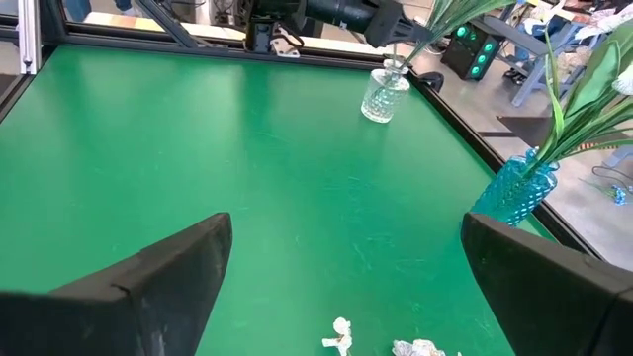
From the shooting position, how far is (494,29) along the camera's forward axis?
10.967 ft

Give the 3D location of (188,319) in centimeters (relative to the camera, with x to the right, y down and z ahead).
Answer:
(-3.2, 3.6, 7.8)

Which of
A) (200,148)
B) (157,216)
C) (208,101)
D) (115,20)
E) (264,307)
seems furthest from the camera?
(115,20)

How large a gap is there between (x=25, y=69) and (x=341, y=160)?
518mm

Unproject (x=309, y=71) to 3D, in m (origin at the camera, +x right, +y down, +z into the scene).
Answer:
(-0.017, -0.234, 0.722)

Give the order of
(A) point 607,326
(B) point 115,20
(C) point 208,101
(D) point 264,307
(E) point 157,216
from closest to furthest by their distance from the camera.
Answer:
(A) point 607,326 < (D) point 264,307 < (E) point 157,216 < (C) point 208,101 < (B) point 115,20

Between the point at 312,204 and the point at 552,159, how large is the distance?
27.4cm

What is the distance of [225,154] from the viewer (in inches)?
17.89

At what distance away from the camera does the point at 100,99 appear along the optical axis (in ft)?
1.608

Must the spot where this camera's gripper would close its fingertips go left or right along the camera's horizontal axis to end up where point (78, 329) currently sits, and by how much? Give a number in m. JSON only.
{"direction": "left", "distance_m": 0.046}

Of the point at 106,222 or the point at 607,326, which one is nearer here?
the point at 607,326

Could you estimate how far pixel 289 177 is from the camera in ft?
1.466

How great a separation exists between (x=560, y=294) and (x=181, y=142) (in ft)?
1.511

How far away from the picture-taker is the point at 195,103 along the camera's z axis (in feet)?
1.753

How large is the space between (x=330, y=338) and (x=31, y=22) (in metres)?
0.649

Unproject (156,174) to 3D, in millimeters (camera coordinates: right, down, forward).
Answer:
(-200, -1, 399)

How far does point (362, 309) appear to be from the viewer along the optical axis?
0.323 metres

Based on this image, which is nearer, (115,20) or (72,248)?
(72,248)

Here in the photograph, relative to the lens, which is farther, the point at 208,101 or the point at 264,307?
the point at 208,101

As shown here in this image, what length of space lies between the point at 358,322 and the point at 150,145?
348 mm

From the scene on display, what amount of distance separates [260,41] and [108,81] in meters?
0.298

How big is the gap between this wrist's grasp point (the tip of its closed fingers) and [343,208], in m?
0.316

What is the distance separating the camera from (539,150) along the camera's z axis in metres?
0.346

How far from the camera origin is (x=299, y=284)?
0.329m

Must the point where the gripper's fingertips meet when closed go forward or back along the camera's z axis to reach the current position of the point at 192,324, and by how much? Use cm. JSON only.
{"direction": "back", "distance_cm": 2.8}

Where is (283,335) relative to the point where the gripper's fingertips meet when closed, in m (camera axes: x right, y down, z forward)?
(-0.041, 0.126, 0.178)

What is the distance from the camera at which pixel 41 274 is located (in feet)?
0.930
